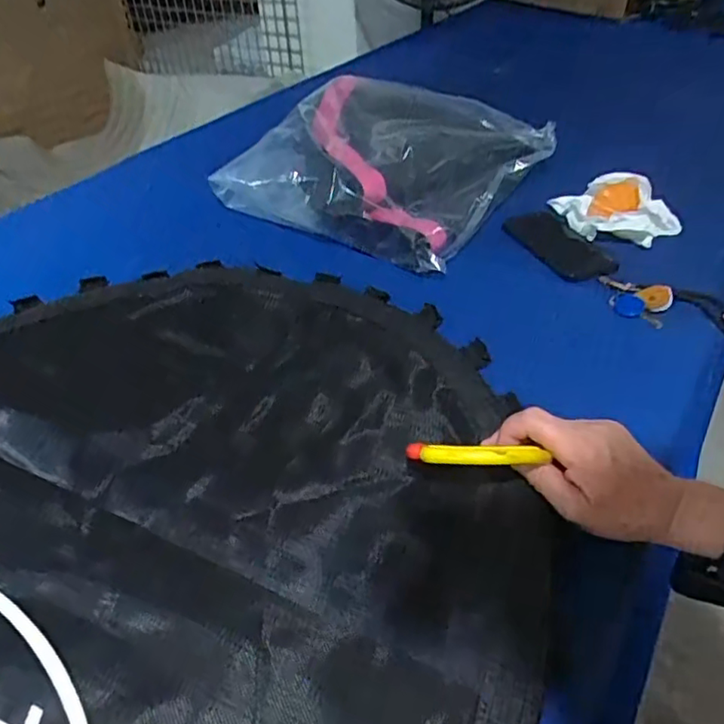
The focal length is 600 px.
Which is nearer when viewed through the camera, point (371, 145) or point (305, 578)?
point (305, 578)

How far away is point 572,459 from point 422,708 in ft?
0.674

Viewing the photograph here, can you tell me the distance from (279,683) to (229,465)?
7.76 inches

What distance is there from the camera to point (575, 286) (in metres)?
0.702

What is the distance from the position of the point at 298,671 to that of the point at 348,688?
36 millimetres

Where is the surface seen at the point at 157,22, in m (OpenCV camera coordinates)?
(-0.779, -1.297, 2.292)

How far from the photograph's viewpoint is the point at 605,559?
0.459 meters

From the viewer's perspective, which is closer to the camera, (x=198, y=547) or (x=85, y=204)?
(x=198, y=547)

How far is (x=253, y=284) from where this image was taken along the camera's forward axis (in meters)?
0.747

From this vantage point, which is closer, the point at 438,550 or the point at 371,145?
the point at 438,550

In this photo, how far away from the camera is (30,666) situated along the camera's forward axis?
0.413 m

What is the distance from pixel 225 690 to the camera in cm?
40.1

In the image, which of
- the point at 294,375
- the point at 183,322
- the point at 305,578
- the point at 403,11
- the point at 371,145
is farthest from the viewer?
the point at 403,11

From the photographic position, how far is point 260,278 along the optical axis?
75.8 cm

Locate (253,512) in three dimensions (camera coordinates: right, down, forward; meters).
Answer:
(-0.092, 0.127, 0.507)

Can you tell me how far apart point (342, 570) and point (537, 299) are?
0.391 m

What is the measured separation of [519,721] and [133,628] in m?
0.272

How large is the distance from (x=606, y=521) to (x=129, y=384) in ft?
1.594

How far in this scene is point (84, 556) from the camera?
1.577ft

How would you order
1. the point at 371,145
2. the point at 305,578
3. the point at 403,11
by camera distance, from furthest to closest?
the point at 403,11 → the point at 371,145 → the point at 305,578

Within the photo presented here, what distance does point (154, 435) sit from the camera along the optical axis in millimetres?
579

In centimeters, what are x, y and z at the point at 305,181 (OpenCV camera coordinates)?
(-7.7, -24.9, 82.8)

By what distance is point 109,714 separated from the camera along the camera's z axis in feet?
1.286
